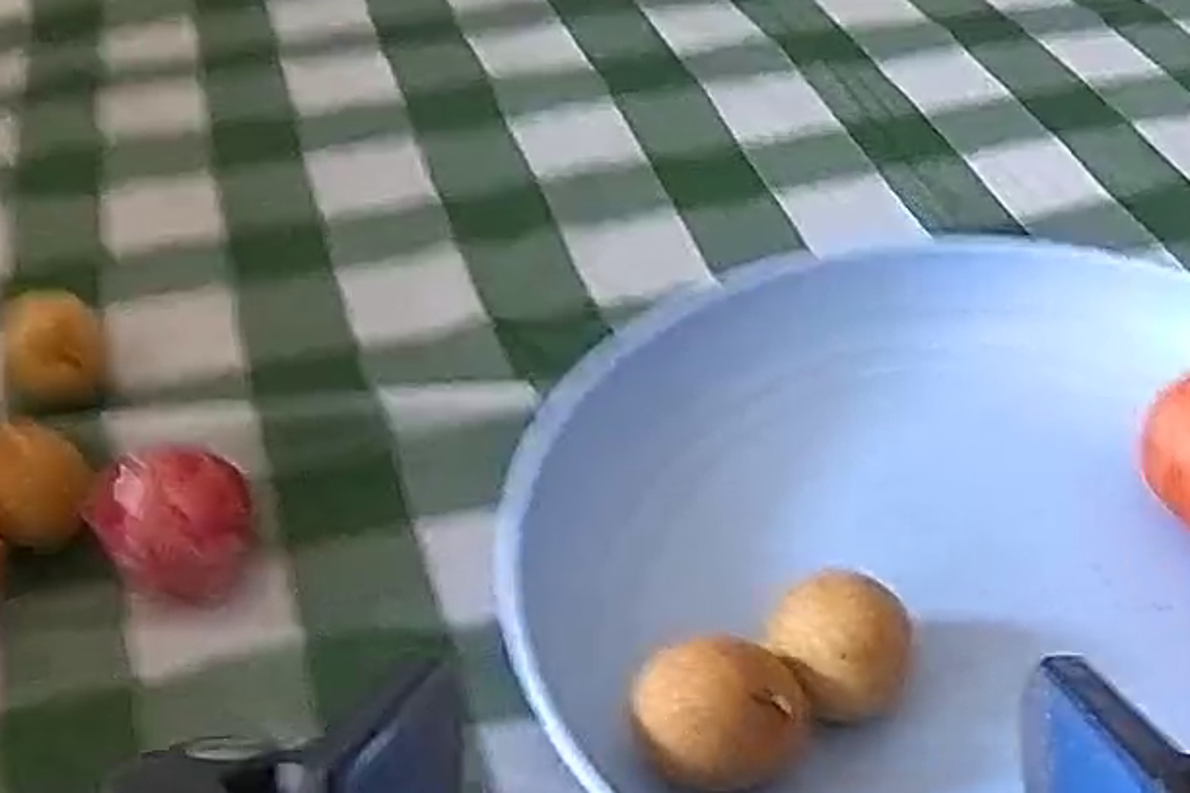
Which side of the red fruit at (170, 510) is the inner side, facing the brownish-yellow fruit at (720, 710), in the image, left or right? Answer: Right
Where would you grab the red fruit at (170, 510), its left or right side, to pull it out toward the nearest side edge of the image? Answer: Left
